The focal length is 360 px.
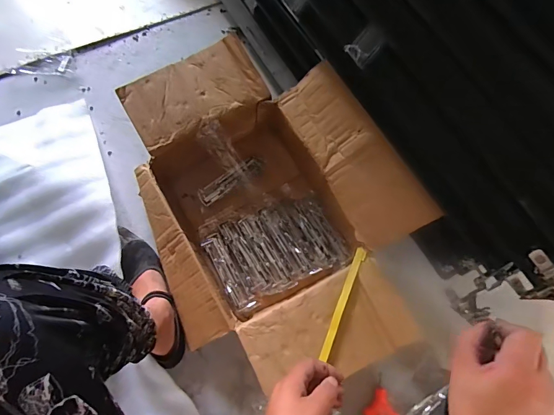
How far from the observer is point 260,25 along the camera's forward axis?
85.8 centimetres

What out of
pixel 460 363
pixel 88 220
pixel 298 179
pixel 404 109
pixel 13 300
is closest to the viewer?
pixel 13 300

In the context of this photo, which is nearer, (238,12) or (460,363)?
(460,363)

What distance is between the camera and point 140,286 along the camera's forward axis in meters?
0.673

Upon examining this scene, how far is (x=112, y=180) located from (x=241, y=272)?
0.341 meters

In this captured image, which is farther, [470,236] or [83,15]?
[83,15]

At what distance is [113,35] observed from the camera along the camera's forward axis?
0.882 metres

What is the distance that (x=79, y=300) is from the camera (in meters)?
0.336

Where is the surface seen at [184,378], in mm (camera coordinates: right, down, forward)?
(-185, 336, 710)

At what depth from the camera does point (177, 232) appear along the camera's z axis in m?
0.638

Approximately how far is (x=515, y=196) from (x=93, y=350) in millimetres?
488

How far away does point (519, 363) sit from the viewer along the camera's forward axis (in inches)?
14.22

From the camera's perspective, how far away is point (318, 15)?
595 millimetres

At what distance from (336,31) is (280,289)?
0.479m

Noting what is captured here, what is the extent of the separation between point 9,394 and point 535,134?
52.1cm

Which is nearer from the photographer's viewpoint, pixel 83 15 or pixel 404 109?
pixel 404 109

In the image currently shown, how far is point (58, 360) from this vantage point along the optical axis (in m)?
0.279

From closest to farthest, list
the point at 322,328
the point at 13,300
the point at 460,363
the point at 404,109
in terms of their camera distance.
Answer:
the point at 13,300 < the point at 460,363 < the point at 404,109 < the point at 322,328

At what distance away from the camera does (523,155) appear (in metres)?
0.427

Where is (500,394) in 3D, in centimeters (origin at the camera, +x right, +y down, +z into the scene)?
(19.8, 16.9, 36.3)

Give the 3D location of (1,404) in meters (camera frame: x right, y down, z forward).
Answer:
(-0.191, 0.136, 0.235)

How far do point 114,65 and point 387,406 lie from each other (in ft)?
3.136

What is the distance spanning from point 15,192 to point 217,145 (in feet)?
1.439
